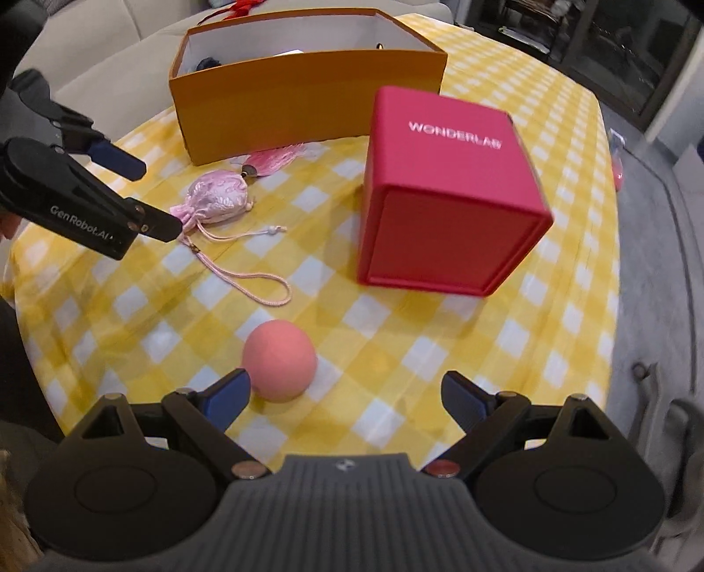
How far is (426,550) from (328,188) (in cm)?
30.6

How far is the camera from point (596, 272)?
0.954 ft

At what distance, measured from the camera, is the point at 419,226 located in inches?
7.91

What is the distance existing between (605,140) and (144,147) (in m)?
0.800

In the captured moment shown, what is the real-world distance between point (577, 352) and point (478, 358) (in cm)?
10.9

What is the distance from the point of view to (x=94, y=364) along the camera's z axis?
0.210 m

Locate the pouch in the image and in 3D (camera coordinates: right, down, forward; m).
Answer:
[218, 198], at (-0.115, -0.088, 0.270)

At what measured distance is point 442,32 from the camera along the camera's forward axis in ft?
2.029

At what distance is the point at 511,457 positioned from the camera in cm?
6.1

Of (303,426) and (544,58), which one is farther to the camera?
(544,58)

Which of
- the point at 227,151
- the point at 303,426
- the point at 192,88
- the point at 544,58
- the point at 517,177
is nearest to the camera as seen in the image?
the point at 517,177

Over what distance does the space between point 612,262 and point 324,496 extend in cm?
41.6

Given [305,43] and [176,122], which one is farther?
[305,43]

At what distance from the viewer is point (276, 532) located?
0.042 metres

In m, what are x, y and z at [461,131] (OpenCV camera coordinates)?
(0.078, -0.113, 0.195)

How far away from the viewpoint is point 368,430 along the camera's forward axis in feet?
0.693

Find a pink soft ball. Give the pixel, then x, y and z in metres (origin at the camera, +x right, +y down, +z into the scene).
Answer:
(280, 360), at (-0.039, 0.038, 0.191)

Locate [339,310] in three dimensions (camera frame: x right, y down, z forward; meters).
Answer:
(-0.006, 0.010, 0.251)

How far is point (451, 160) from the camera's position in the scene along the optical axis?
0.593 ft
